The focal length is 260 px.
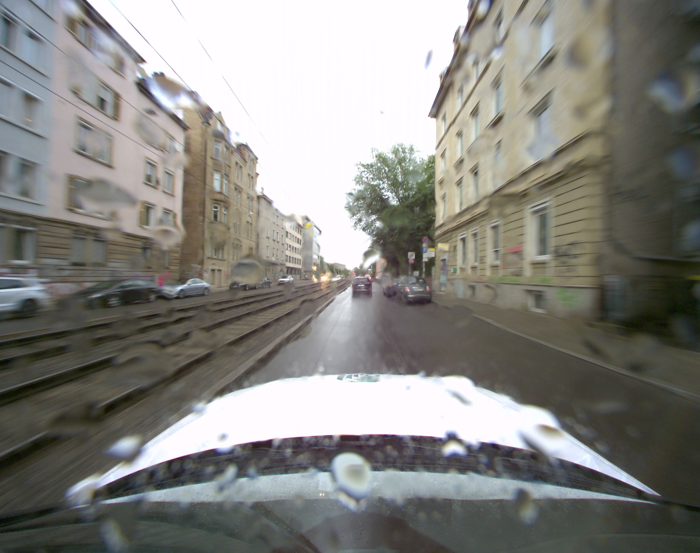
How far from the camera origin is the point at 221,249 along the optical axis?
104ft

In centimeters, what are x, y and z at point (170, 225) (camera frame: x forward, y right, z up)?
(2279, -1609, 421)

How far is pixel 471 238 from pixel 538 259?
5970mm

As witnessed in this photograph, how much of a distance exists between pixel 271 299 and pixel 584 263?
15.3m

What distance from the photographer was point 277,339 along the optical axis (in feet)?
20.2

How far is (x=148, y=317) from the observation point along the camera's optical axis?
9.03 metres

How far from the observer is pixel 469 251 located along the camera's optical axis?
15.1 m

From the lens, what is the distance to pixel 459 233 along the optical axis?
16.6 metres

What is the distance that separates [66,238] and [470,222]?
2267 centimetres

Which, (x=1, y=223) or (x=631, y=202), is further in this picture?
(x=1, y=223)

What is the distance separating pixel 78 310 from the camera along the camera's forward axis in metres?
12.5

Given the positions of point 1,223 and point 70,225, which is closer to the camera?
point 1,223

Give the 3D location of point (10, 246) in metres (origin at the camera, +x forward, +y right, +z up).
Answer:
(12.32, -16.18, 1.33)

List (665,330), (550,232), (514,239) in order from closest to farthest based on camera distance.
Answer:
1. (665,330)
2. (550,232)
3. (514,239)

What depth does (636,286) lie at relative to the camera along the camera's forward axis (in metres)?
6.92

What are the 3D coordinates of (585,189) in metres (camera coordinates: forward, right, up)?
(7.35, 6.47, 2.35)

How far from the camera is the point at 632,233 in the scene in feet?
23.9

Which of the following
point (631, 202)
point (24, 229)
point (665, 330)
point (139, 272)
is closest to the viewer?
point (665, 330)

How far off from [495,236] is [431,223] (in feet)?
33.7

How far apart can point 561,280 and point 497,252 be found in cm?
473

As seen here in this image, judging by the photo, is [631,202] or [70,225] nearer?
[631,202]

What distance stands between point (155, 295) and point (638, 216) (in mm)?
22186

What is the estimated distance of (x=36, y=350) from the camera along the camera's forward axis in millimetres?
5485
